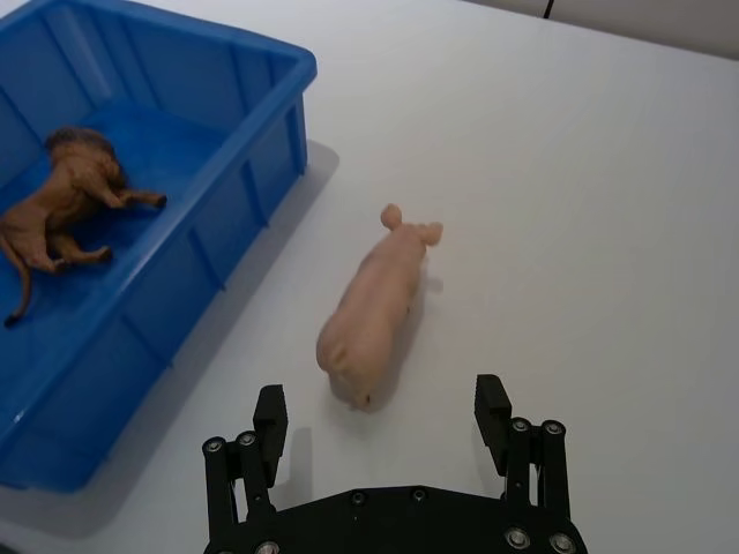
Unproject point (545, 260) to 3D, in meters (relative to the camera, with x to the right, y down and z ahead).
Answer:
(0.102, -0.010, 0.260)

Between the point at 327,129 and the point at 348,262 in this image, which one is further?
the point at 327,129

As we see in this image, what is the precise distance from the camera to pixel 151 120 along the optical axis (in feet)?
1.02

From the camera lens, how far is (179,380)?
214mm

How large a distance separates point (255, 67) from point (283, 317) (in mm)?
144

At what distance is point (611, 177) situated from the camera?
11.76 inches

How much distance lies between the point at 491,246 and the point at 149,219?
20.1cm

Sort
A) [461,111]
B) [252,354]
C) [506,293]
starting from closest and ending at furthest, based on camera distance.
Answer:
1. [252,354]
2. [506,293]
3. [461,111]

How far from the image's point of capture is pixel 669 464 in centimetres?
19.9

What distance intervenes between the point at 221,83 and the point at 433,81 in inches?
6.50

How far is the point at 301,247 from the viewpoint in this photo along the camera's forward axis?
26.1cm

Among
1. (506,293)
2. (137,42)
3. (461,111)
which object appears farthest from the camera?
(461,111)

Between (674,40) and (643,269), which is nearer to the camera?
(643,269)

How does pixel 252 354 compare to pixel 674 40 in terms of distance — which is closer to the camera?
pixel 252 354

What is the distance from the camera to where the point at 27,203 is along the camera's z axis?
229 millimetres

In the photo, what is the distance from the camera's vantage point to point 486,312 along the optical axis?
9.45 inches

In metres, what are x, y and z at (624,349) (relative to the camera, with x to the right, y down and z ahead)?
(0.131, 0.037, 0.230)

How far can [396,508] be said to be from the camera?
0.353 feet

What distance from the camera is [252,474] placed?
0.14 meters

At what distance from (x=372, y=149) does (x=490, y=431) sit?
0.21 metres

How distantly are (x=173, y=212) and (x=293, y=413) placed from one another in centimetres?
10.2

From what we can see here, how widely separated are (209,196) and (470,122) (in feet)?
0.69

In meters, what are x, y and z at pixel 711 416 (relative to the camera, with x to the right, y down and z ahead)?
(0.162, 0.065, 0.212)
